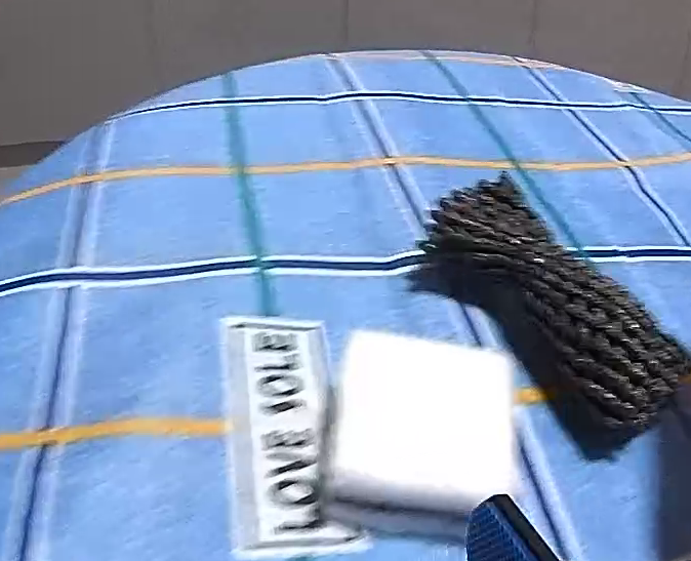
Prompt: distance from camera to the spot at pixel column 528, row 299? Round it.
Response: Around 9 inches.

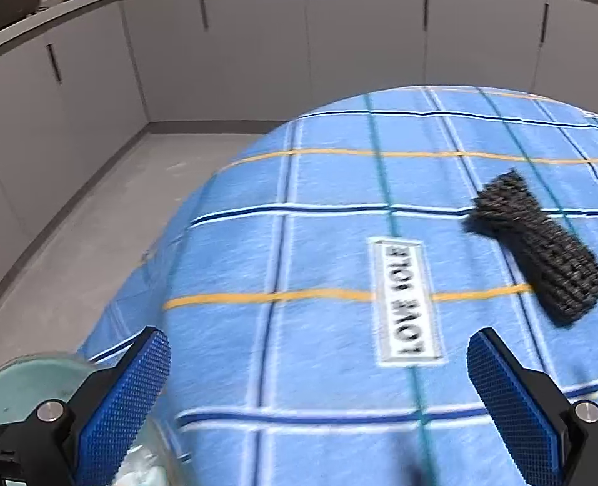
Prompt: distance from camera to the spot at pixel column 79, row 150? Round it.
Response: Around 52 inches.

